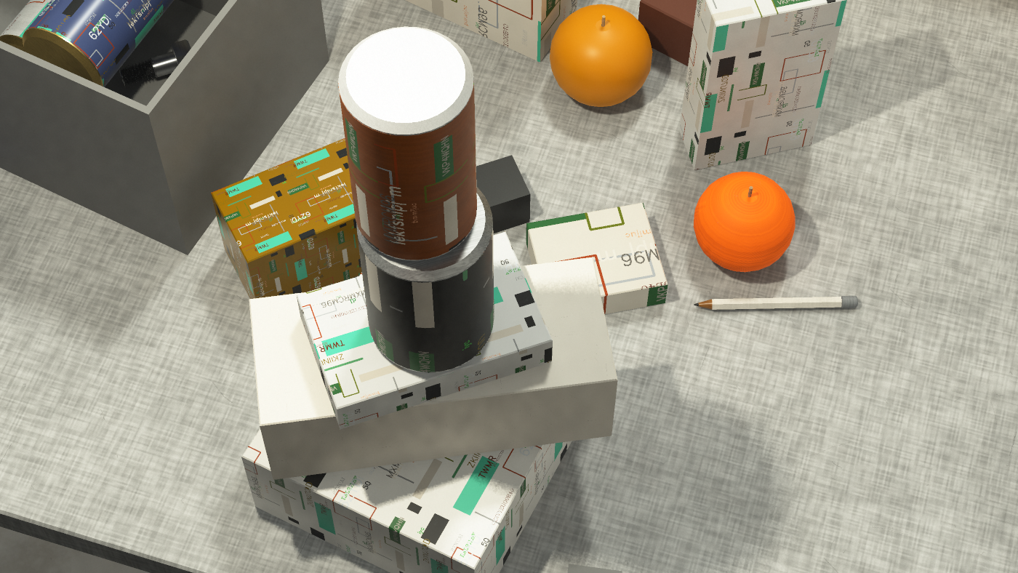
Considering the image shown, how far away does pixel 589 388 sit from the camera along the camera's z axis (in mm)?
1103

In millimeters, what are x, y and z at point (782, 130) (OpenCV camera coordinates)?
(200, -114, 1347)

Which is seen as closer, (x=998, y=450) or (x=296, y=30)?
(x=998, y=450)

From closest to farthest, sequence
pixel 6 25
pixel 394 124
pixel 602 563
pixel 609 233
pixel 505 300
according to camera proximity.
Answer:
pixel 394 124
pixel 505 300
pixel 602 563
pixel 609 233
pixel 6 25

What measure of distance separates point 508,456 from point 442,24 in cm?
42.1

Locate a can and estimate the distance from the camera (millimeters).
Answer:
(410,141), 882 millimeters

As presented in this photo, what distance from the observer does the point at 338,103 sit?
1394 mm

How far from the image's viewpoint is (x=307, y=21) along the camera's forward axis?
1.35 m

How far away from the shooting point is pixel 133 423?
4.113 ft

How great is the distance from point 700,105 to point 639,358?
0.19m

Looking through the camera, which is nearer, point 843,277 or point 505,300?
point 505,300

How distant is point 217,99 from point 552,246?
0.26 metres

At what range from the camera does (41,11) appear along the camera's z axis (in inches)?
52.84

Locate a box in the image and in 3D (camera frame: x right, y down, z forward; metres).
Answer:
(291, 225), at (-0.148, -0.042, 1.248)

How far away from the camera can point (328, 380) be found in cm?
106.7

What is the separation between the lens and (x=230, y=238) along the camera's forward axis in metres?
1.26

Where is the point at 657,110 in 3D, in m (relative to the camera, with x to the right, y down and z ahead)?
(0.113, -0.134, 1.392)

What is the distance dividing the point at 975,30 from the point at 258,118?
56.0 cm

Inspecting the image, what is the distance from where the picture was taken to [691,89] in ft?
4.33
